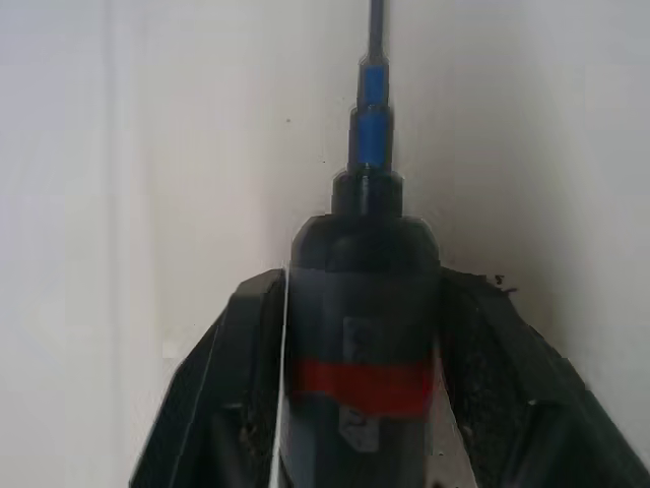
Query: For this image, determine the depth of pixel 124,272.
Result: Looking through the camera, pixel 124,272 is about 0.17 m away.
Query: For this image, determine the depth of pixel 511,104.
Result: Looking through the camera, pixel 511,104 is about 0.10 m away.
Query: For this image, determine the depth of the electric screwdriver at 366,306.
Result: Looking through the camera, the electric screwdriver at 366,306 is about 0.08 m away.
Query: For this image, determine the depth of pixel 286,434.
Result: Looking through the camera, pixel 286,434 is about 0.09 m away.
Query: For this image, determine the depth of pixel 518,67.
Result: Looking through the camera, pixel 518,67 is about 0.10 m away.
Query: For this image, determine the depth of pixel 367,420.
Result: Looking through the camera, pixel 367,420 is about 0.08 m away.
